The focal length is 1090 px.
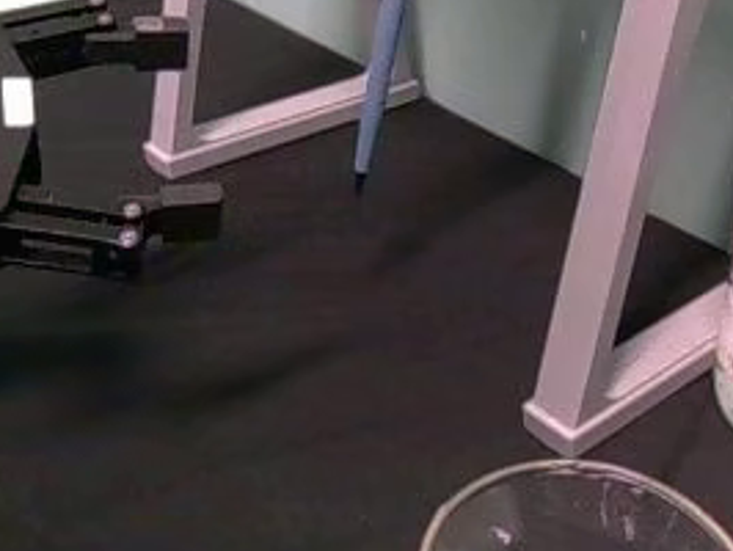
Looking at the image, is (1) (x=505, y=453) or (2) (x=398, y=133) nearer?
(1) (x=505, y=453)

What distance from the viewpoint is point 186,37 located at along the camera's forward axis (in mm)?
376

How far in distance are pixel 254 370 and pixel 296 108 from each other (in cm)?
22.0

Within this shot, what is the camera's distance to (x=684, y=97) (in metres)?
0.486

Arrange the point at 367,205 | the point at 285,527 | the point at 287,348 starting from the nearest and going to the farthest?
the point at 285,527 < the point at 287,348 < the point at 367,205

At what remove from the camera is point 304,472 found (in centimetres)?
38.2

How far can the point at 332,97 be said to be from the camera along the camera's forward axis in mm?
621

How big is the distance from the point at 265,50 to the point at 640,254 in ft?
1.071

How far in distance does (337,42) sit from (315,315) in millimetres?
306

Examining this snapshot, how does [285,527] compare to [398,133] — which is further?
[398,133]

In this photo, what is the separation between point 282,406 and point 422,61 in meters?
0.295

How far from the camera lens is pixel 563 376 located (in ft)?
1.237

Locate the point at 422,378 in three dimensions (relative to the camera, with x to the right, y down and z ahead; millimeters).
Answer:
(23, 40, 423)

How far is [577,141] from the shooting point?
55.8 centimetres

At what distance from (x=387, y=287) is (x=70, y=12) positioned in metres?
0.175

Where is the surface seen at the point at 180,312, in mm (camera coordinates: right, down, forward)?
(-75, 15, 466)

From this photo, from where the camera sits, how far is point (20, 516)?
0.372 meters

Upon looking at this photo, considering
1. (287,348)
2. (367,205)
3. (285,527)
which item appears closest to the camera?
(285,527)

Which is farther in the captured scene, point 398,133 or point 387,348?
point 398,133

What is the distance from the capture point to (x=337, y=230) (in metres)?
0.520

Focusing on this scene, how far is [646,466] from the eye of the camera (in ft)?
1.230

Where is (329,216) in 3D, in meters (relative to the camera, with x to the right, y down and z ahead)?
(-0.016, -0.029, 0.530)

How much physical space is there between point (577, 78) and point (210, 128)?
0.195 m
